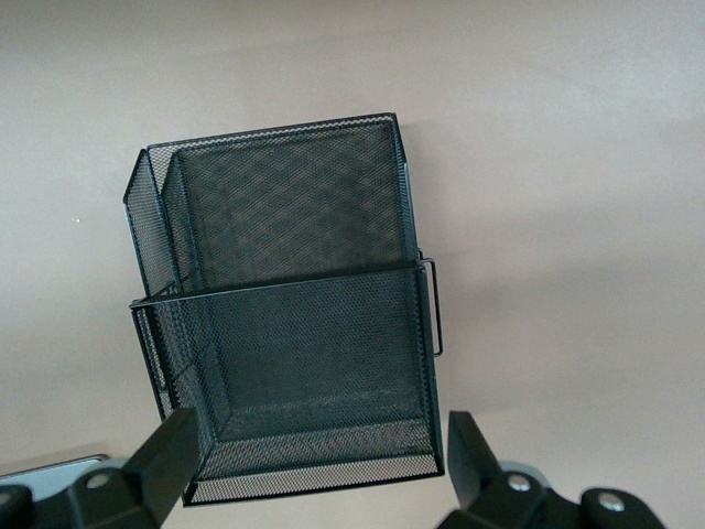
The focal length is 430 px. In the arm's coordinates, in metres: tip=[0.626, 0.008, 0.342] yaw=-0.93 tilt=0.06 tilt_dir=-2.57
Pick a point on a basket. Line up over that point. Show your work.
Basket: at (282, 319)
Going straight down, the gripper lands at: (344, 267)
Gap right in the image ≈ -0.076 m
Gap up in the image ≈ -0.063 m
Image right, in the arm's axes = (cos(yaw), sin(yaw)) = (cos(-0.93), sin(-0.93)) = (0.598, -0.802)
Image up, in the arm's axes = (-sin(yaw), cos(yaw)) = (0.802, 0.598)
Move = gap right * image right + gap up * image up = -0.076 * (0.598, -0.802) + (-0.063) * (0.802, 0.598) = (-0.096, 0.023) m
Target = tip + move = (0.626, 0.008) + (-0.096, 0.023) = (0.530, 0.031) m
Distance to move = sqrt((-0.096)^2 + 0.023^2) = 0.099 m
Lined up before the move (within 0.02 m)? 0.099 >= 0.02, so no
